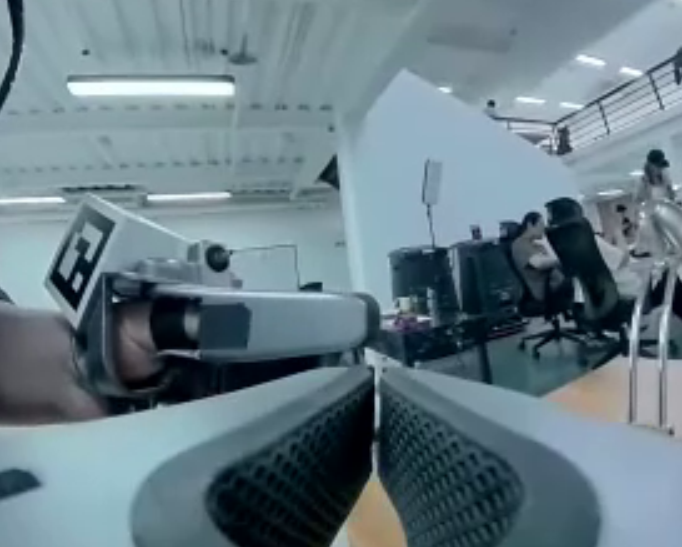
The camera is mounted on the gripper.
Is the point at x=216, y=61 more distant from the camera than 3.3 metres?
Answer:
no
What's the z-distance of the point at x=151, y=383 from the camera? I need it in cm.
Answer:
19.1
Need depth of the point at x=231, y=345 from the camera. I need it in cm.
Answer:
16.2
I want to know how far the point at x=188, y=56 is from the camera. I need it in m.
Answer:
2.420
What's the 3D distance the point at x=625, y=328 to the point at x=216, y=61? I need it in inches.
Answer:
137.4
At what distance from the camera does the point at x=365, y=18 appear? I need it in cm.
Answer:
217.3
